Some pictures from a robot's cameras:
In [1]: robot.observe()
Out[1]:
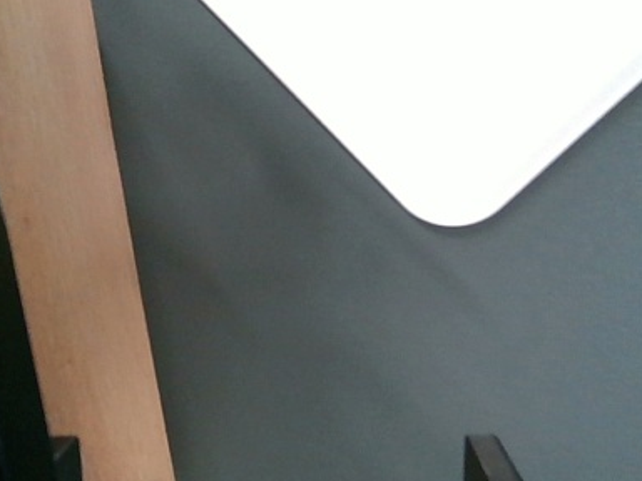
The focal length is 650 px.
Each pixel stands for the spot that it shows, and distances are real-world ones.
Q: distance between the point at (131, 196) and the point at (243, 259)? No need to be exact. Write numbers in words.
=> Eight centimetres
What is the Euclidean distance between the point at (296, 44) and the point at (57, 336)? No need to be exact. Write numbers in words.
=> Twenty-two centimetres
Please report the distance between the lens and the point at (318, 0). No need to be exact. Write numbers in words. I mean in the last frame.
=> Thirty-four centimetres
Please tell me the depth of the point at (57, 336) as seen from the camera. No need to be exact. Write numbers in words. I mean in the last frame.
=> Nineteen centimetres
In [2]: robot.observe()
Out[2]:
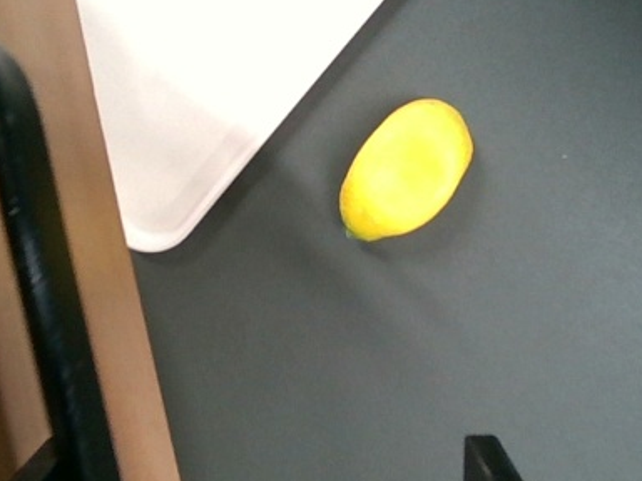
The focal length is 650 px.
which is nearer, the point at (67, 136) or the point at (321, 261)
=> The point at (67, 136)
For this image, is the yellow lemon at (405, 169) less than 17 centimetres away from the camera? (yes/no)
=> No
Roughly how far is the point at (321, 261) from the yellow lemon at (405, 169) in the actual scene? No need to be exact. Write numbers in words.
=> Nine centimetres
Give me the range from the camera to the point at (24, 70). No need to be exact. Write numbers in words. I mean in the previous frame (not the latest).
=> Nineteen centimetres
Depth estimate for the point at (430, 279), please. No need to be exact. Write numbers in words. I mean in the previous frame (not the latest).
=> Thirty-six centimetres
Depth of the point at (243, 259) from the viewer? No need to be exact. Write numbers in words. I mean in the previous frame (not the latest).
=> Thirty-eight centimetres
